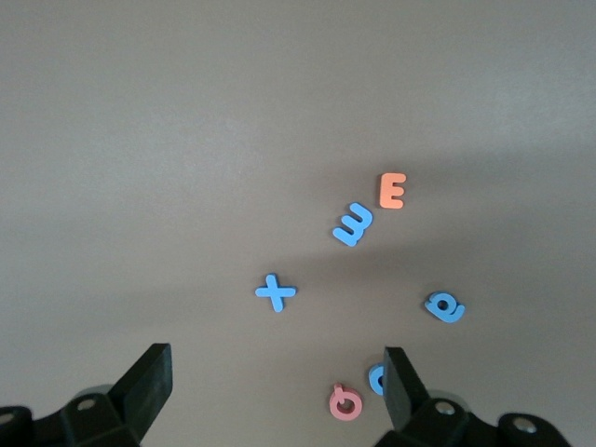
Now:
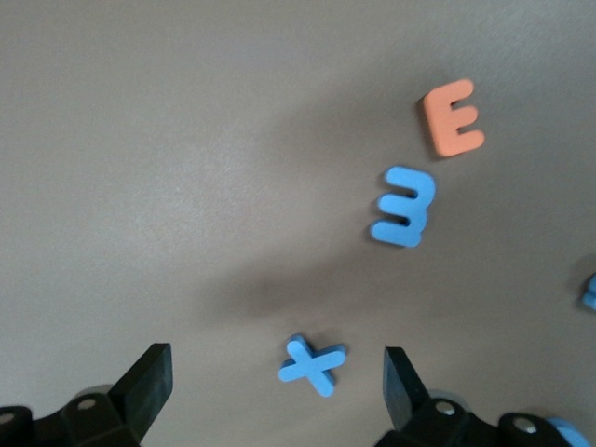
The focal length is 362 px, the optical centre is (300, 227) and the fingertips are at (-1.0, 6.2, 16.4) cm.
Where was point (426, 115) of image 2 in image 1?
[379, 183]
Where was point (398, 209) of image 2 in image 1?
[350, 225]
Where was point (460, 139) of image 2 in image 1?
[391, 201]
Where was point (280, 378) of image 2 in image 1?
[256, 293]
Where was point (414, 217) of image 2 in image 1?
[356, 231]
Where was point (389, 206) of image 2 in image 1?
[346, 221]
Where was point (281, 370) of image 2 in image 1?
[258, 289]
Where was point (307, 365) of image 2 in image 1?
[273, 291]
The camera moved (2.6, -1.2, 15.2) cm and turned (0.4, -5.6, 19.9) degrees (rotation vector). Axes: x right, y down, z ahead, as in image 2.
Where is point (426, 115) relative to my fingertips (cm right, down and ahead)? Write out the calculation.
Match in image 1: (379, 183)
Lens distortion: small
Corrected for the turn = (379, 183) rotated by (-0.4, 5.6, -19.9) degrees = (396, 153)
Disparity in y = 153 − 115 = 38 px
Pixels from centre = 153 − 227 = -74 px
Depth = (focal length × move down − pixels from centre × move ahead) ÷ disparity = (362 × (-1.2) − (-74) × 15.2) ÷ 38 = (-434.4 − (-1124.8)) ÷ 38 = 690.4 ÷ 38 = 18.2 cm
Right of the camera = (x − centre x) × depth ÷ focal length = (426 − 300) × 18.2 ÷ 362 = 6.3 cm
Down from the camera = (y − centre y) × depth ÷ focal length = (115 − 227) × 18.2 ÷ 362 = -5.6 cm
From the fingertips = (right, down, depth) − fingertips = (6.3, -5.6, 18.2) − (-1.0, 6.2, 16.4) = (7.3, -11.8, 1.8) cm
Would the fingertips close on that exact spot? no
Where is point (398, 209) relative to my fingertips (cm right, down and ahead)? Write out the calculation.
Match in image 1: (350, 225)
Lens distortion: small, but the point shifts too little to triangulate reliably
Depth ≈ 17.7 cm
Right of the camera = (x − centre x) × depth ÷ focal length = (398 − 300) × 17.7 ÷ 362 = 4.8 cm
Down from the camera = (y − centre y) × depth ÷ focal length = (209 − 227) × 17.7 ÷ 362 = -0.9 cm
From the fingertips = (right, down, depth) − fingertips = (4.8, -0.9, 17.7) − (-1.0, 6.2, 16.4) = (5.8, -7.1, 1.3) cm
Would the fingertips close on that exact spot? no
